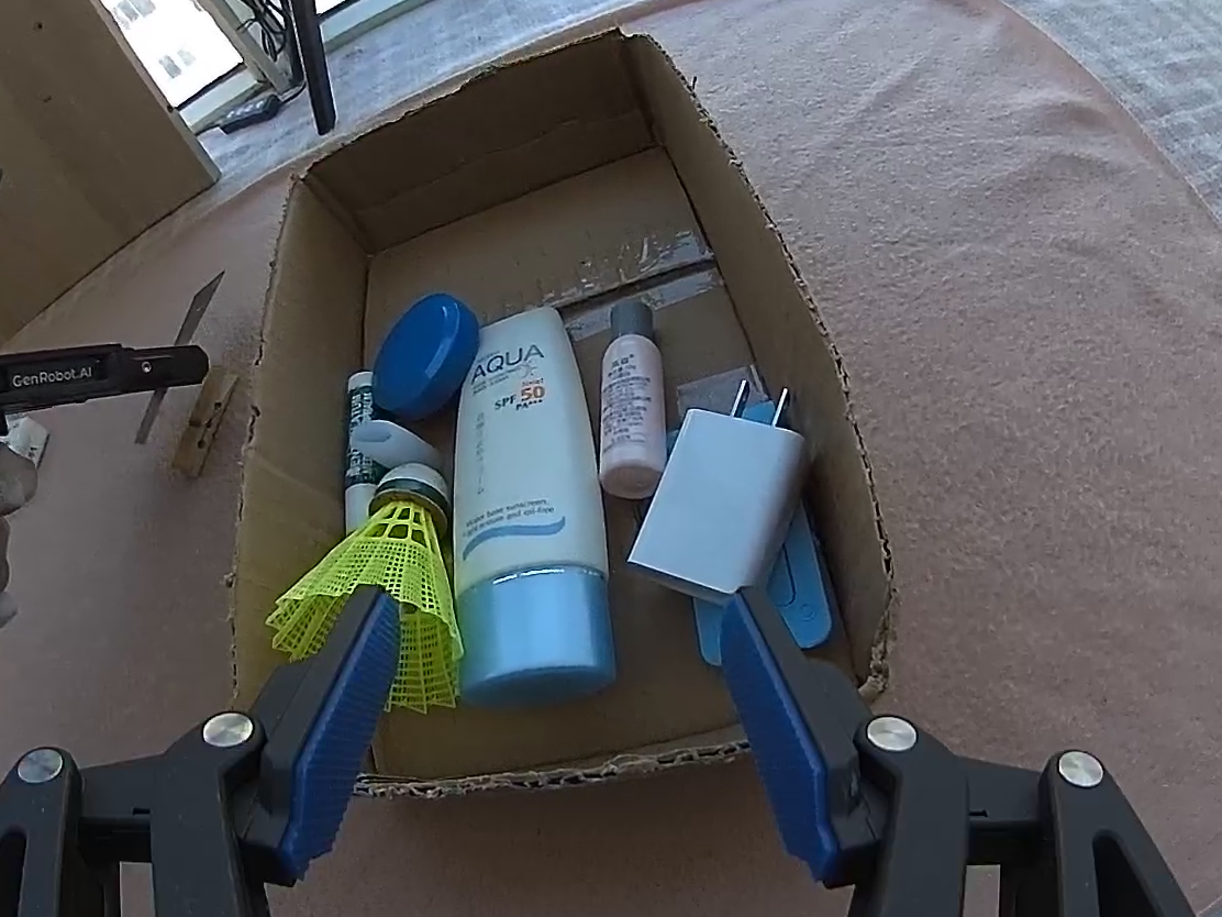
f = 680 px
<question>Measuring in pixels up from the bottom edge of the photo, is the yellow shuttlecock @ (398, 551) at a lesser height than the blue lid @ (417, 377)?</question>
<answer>Yes.</answer>
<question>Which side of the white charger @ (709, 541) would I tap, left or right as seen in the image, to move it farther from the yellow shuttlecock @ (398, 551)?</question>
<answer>Left.</answer>
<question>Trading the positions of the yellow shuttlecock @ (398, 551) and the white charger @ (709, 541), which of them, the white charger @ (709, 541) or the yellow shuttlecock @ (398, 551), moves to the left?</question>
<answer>The white charger.</answer>
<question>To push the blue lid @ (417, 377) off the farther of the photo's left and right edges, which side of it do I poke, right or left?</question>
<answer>Left.</answer>
